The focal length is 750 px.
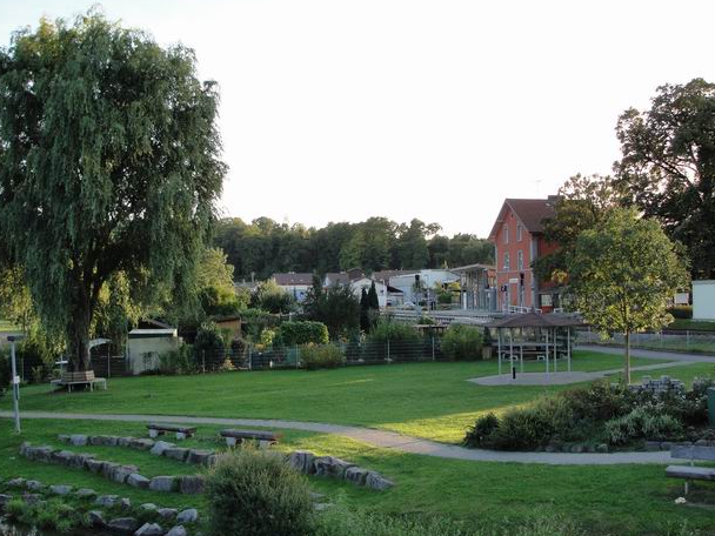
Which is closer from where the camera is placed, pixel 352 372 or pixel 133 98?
pixel 133 98

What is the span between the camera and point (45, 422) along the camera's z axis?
2212 centimetres

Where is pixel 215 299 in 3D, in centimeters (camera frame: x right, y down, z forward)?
(-1096, 241, 5805)

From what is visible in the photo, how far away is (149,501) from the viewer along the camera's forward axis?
14061 mm

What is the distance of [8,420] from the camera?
23.1 m

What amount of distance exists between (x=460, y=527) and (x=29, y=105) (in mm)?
23871

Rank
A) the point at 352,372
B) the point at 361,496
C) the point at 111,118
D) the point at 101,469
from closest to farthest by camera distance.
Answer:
the point at 361,496
the point at 101,469
the point at 111,118
the point at 352,372

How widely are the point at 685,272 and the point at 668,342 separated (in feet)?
52.3

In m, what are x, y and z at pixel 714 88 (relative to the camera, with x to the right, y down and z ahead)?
(22.63, -11.37, 46.97)

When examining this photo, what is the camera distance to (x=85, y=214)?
1026 inches

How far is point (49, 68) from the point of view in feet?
89.5

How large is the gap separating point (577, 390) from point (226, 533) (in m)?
9.45

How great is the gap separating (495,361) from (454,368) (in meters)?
3.79

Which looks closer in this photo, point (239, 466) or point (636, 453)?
point (239, 466)

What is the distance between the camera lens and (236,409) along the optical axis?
73.4 ft

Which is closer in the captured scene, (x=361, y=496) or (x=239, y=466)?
(x=239, y=466)

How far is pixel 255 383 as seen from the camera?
31070 millimetres

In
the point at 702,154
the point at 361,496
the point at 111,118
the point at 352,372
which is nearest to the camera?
the point at 361,496

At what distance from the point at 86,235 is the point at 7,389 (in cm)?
1067

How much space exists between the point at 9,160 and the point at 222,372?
15.7 m

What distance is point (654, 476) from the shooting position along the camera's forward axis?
1108 cm

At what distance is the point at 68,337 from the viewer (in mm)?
28857

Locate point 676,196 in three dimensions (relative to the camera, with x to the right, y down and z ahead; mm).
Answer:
(20750, -4621, 48202)
